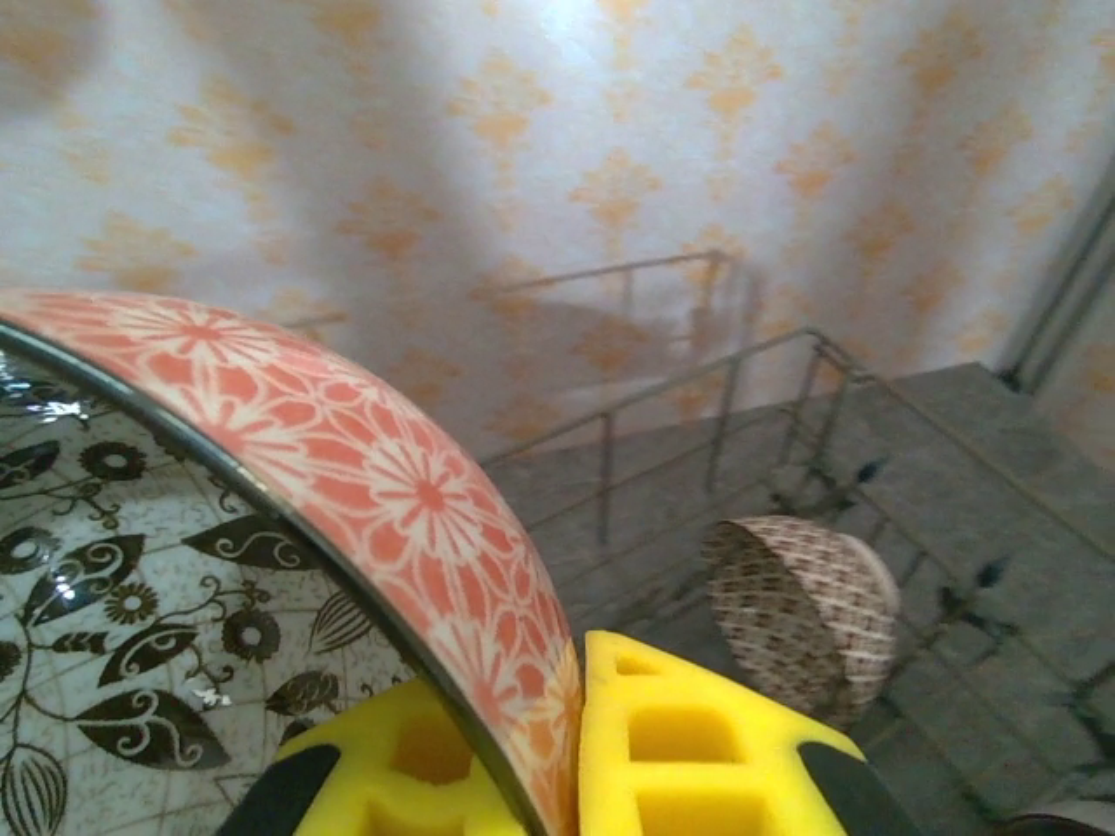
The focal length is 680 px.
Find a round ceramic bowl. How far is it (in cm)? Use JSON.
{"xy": [823, 575], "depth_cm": 31.2}
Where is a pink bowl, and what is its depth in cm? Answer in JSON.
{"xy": [307, 434], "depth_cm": 5.8}
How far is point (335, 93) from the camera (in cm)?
35.3
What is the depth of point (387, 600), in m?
0.052
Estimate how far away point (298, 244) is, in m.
0.404
